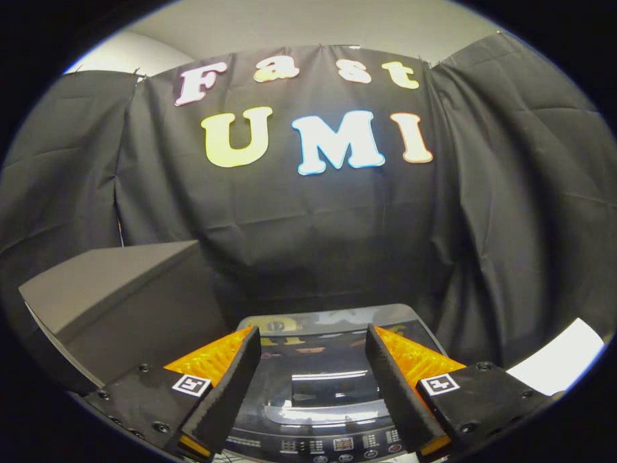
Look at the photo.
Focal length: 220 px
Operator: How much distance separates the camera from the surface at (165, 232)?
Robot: It's roughly 32.6 inches from the lens.
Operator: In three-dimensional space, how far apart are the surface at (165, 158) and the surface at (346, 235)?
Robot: Approximately 34.8 inches.
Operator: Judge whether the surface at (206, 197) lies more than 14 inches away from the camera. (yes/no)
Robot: yes
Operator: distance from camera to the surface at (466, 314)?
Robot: 28.9 inches from the camera.
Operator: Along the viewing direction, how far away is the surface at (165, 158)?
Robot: Roughly 31.3 inches from the viewpoint.
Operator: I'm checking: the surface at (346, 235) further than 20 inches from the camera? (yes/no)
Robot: yes
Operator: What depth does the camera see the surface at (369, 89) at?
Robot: 31.7 inches.
